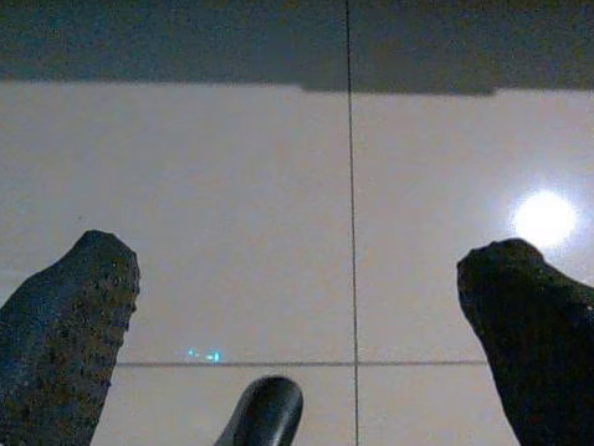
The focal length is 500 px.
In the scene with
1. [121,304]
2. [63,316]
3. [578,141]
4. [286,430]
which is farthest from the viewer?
[578,141]

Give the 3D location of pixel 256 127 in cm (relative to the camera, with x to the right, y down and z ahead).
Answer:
(-5.4, -12.6, 65.4)

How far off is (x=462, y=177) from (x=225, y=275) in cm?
33.5

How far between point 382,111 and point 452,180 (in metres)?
0.131

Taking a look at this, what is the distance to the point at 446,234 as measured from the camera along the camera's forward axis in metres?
0.657

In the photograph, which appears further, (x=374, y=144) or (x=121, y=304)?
(x=374, y=144)

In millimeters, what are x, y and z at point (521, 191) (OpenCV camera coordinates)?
(295, -41, 676)

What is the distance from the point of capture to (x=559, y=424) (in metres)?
0.076

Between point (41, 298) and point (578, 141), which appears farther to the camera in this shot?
point (578, 141)

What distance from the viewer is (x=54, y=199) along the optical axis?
61.5 centimetres

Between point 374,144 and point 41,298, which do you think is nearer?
point 41,298

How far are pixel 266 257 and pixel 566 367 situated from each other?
0.562 metres

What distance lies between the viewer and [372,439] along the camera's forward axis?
1.998ft

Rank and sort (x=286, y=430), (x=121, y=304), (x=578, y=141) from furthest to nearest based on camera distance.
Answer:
(x=578, y=141)
(x=286, y=430)
(x=121, y=304)

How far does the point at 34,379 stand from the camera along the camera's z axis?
0.199 ft

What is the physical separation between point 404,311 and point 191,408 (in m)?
0.286

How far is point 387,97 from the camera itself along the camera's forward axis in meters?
0.675

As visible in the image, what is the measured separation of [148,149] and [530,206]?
1.654 feet

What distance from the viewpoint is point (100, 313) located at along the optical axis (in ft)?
0.263

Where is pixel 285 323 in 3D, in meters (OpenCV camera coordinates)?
(-0.015, 0.124, 0.620)

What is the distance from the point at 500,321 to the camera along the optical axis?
0.091 m

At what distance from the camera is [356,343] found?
62.6 centimetres
